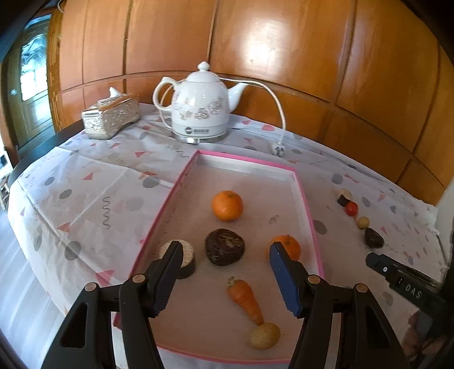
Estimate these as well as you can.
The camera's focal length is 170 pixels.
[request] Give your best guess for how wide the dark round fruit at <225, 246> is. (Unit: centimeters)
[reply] 4.3 centimeters
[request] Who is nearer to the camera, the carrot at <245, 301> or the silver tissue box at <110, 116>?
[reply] the carrot
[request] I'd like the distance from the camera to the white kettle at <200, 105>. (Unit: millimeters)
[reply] 342 millimeters
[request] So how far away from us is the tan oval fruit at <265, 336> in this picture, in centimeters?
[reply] 11.5 centimeters
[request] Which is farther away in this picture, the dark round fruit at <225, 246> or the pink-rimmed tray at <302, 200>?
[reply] the pink-rimmed tray
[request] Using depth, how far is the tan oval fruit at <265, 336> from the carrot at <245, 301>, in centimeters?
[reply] 4.1 centimeters
